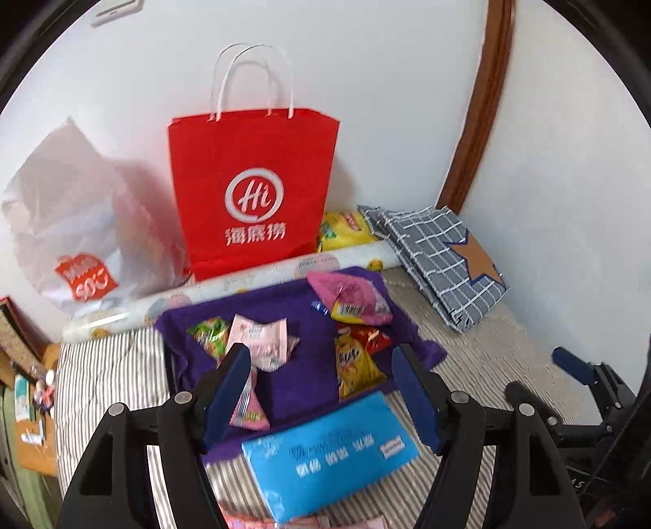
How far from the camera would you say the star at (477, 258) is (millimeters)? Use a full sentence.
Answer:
The distance from the camera to the star at (477, 258) is 511 millimetres.
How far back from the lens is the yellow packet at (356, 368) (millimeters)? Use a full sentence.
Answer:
Measured from the camera, the yellow packet at (356, 368) is 276 millimetres away.
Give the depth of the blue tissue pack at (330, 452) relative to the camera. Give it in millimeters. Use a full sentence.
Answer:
The picture puts the blue tissue pack at (330, 452) at a depth of 190 millimetres.
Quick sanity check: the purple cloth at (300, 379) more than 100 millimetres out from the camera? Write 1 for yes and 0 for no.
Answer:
1
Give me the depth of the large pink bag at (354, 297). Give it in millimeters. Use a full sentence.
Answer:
The large pink bag at (354, 297) sits 334 millimetres from the camera.
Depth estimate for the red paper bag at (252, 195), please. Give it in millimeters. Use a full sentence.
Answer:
In camera coordinates, the red paper bag at (252, 195) has a depth of 330 millimetres.
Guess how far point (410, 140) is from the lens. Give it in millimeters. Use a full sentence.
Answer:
The estimated depth of point (410, 140) from the camera is 486 millimetres.
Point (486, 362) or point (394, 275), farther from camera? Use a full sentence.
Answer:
As for point (486, 362) and point (394, 275), the farther away is point (394, 275).
